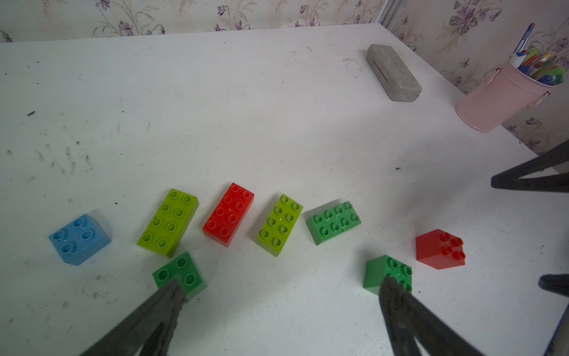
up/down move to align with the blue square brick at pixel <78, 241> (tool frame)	down by 2 inches
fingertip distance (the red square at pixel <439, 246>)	10 inches
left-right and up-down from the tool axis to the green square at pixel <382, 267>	right by 4 inches and down by 4 inches
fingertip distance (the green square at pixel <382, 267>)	7 inches
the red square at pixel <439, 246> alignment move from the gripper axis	right by 8 inches and down by 4 inches
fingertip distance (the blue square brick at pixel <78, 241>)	8 inches
